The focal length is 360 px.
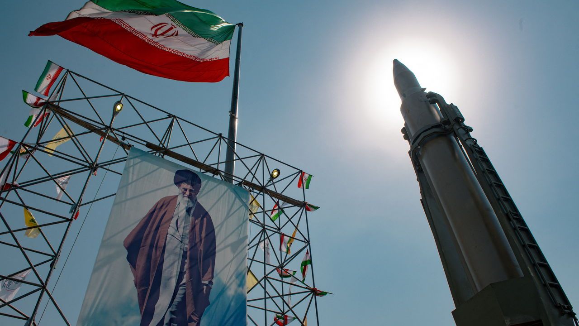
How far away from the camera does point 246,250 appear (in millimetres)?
9688

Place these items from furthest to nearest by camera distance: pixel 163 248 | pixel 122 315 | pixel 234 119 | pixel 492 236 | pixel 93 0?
pixel 234 119, pixel 93 0, pixel 163 248, pixel 122 315, pixel 492 236

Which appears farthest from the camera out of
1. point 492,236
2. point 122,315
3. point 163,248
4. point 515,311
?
point 163,248

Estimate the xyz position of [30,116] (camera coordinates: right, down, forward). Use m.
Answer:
(-6.40, -1.15, 8.90)

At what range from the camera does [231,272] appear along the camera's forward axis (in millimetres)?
9102

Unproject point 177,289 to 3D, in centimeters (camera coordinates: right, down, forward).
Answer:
(-250, 283, 805)

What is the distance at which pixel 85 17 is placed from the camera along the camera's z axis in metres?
9.48

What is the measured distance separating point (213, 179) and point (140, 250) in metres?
2.96

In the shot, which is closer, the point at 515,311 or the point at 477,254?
the point at 515,311

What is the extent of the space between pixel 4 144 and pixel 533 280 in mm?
10131

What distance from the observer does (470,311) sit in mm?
4203

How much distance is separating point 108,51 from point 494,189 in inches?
389

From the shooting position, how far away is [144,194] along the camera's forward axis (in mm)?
8703

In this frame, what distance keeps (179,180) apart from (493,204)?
24.1 feet

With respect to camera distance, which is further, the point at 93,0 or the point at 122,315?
the point at 93,0

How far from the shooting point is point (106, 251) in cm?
745

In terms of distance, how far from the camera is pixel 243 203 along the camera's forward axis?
1038cm

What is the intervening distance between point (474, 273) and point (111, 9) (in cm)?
1098

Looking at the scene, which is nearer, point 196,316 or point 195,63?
point 196,316

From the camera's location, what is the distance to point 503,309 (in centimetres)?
384

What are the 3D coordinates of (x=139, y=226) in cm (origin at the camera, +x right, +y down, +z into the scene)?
(-344, 146, 823)

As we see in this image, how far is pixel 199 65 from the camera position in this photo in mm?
11414

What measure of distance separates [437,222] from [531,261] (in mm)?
1760
